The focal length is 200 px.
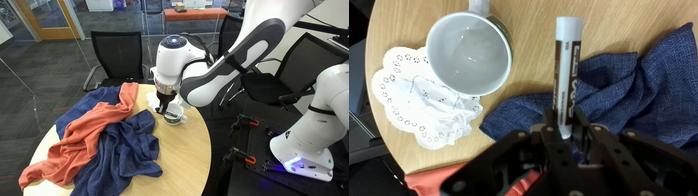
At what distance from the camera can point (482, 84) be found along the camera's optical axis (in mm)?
324

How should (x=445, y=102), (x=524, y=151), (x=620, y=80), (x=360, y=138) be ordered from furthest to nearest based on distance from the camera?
(x=360, y=138) > (x=445, y=102) > (x=620, y=80) > (x=524, y=151)

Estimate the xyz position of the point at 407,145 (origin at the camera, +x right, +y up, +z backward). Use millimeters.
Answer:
(-305, -122, -518)

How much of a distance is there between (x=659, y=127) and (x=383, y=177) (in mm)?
1217

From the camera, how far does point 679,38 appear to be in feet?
0.97

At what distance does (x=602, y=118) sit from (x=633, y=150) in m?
0.26

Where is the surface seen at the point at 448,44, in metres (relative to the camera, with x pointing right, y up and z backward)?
(-0.125, 0.087, -0.326)

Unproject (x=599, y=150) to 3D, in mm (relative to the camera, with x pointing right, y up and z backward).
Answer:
(39, -27, -105)

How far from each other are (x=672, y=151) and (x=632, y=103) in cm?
26.9

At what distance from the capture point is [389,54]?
0.38 metres

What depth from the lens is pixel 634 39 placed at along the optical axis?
34.0 cm

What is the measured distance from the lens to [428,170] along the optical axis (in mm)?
561

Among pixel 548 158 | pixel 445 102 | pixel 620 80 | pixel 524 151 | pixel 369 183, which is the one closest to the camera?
pixel 548 158

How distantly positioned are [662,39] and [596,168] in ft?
1.00

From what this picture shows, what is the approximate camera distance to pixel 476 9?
257 millimetres

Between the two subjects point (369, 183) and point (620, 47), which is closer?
point (620, 47)

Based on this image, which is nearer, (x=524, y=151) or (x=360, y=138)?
(x=524, y=151)

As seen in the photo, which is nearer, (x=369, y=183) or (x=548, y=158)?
(x=548, y=158)

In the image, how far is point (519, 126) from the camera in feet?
1.42

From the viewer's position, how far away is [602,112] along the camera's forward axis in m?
0.37

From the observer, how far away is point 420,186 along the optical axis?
22.99 inches

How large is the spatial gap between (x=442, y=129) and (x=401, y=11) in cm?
25.1

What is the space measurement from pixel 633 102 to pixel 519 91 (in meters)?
0.21
